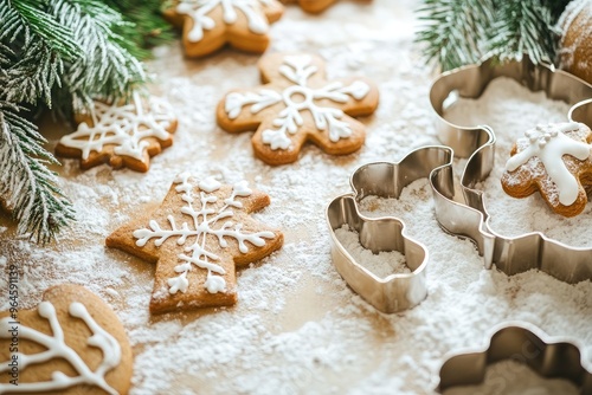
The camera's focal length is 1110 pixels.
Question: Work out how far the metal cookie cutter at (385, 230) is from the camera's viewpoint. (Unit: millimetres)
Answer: 469 mm

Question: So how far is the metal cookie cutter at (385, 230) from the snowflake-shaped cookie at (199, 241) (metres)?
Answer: 0.079 m

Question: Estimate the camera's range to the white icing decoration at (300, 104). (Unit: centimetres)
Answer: 52.9 cm

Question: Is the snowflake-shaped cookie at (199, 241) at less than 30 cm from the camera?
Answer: no

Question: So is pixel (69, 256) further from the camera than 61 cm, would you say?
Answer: no

